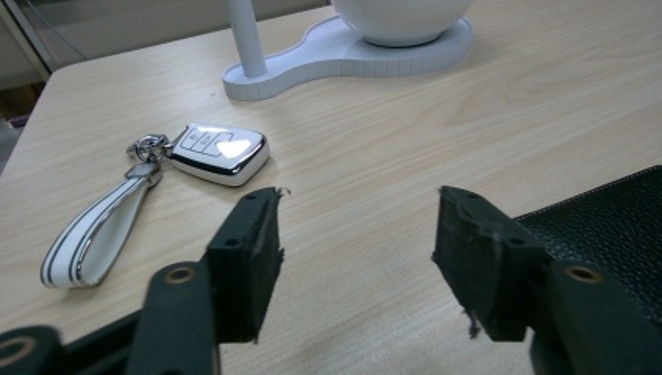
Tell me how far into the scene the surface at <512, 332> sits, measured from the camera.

From the viewpoint of this photo, the surface at <512, 332> is 0.073 metres away.

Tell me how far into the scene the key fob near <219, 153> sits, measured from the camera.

From the viewpoint of this photo, the key fob near <219, 153> is 0.200 metres away.

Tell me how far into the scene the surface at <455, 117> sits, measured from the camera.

From the viewpoint of this photo, the surface at <455, 117> is 0.238 metres away.

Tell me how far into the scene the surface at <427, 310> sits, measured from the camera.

From the viewpoint of this photo, the surface at <427, 310> is 0.128 metres away.

